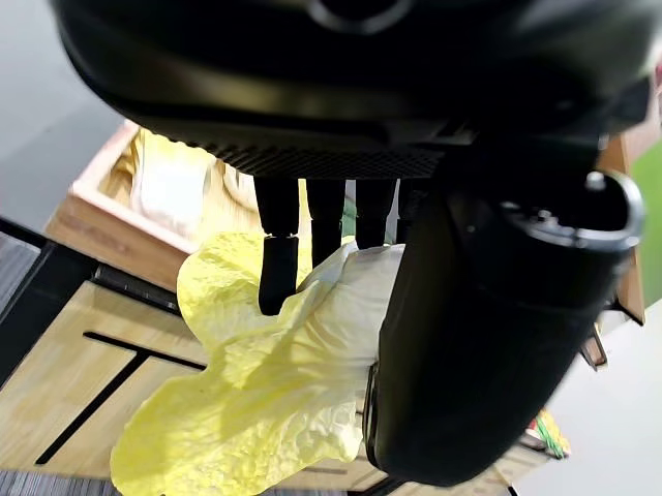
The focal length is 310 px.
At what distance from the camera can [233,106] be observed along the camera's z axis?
5.3cm

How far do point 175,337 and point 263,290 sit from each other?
1.099ft

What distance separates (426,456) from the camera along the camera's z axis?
0.247 feet

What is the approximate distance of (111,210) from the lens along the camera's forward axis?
0.28 m

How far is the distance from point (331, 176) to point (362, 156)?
1.9 cm

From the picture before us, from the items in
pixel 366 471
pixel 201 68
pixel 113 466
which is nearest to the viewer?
pixel 201 68

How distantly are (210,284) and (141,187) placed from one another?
0.775 ft

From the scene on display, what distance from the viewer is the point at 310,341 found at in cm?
14.1

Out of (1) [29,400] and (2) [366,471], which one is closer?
(1) [29,400]

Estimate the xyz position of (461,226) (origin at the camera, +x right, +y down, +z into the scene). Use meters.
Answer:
(0.019, -0.006, 0.051)

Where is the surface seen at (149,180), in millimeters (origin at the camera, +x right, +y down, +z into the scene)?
(-212, -87, 336)

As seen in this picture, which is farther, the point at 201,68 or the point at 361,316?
the point at 361,316

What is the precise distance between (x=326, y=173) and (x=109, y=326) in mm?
415

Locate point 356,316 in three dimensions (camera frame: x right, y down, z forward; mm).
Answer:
(4, 24, 138)

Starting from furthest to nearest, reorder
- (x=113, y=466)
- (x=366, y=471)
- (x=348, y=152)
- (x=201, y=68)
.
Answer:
(x=366, y=471), (x=113, y=466), (x=348, y=152), (x=201, y=68)

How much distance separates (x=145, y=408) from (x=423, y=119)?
0.525 feet

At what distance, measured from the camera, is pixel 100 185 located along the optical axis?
0.30 metres

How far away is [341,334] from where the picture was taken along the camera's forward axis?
0.452 feet

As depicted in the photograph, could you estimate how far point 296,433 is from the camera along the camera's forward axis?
151 mm

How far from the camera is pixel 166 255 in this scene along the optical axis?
32.2 cm

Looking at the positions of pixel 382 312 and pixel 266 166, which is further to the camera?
pixel 382 312

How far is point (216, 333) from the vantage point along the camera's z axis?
149mm
